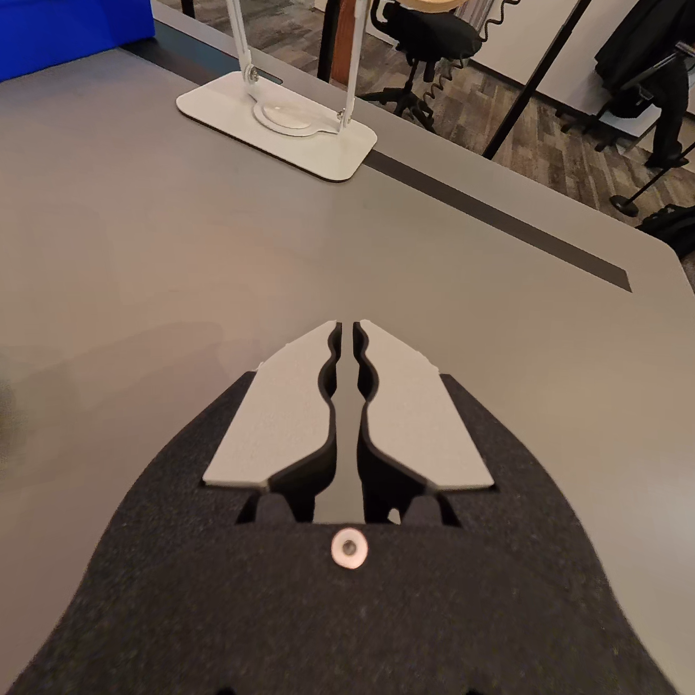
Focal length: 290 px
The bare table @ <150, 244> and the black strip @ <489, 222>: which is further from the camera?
The black strip.
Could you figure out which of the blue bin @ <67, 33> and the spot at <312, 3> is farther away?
The spot at <312, 3>.
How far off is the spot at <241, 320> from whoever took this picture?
Approx. 23.0 cm.
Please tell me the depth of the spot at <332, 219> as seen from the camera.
Approx. 31.7 cm.
